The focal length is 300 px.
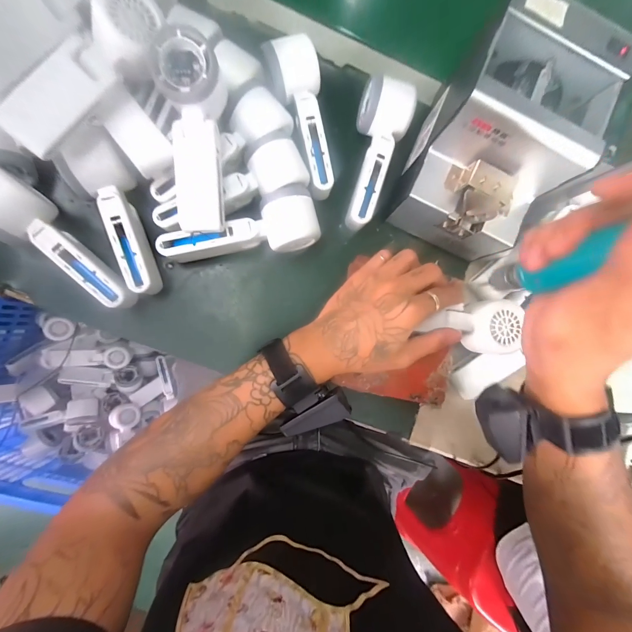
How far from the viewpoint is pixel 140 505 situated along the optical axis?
0.808ft

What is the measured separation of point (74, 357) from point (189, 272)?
521mm

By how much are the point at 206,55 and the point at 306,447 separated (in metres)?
0.476

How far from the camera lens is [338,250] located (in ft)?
1.220

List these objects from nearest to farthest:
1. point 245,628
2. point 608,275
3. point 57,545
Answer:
point 608,275 < point 245,628 < point 57,545

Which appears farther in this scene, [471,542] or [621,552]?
[471,542]

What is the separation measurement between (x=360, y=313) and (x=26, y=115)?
31.7 centimetres

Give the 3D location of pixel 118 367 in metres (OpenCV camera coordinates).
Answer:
(-0.458, 0.120, 0.705)

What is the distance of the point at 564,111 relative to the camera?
0.297 metres

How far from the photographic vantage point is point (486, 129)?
0.844 ft

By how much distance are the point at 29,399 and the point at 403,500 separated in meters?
0.961

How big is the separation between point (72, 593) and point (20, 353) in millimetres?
702

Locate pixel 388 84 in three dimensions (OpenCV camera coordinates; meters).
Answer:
(0.077, -0.247, 0.323)

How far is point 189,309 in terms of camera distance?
34.6 cm

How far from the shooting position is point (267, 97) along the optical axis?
31.7cm

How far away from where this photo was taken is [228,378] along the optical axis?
11.17 inches

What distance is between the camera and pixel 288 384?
0.886 feet

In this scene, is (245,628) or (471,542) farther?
(471,542)

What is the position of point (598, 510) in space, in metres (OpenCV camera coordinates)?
(0.223, 0.153, 0.240)

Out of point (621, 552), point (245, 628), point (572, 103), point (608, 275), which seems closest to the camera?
point (608, 275)

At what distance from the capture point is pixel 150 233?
341mm

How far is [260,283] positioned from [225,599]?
11.16 inches

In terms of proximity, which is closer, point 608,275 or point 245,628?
point 608,275
